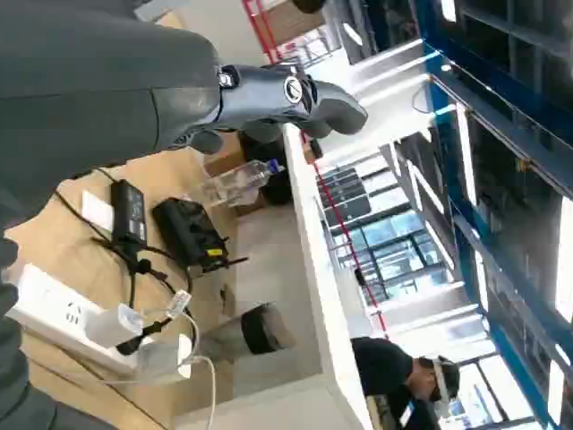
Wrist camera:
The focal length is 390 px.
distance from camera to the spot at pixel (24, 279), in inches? Roughly 14.5 inches
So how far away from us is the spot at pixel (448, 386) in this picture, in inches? Roughly 72.5 inches
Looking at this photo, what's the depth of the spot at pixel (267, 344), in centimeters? Roughly 65.9 centimeters
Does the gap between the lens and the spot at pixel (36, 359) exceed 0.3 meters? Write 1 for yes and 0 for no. 1
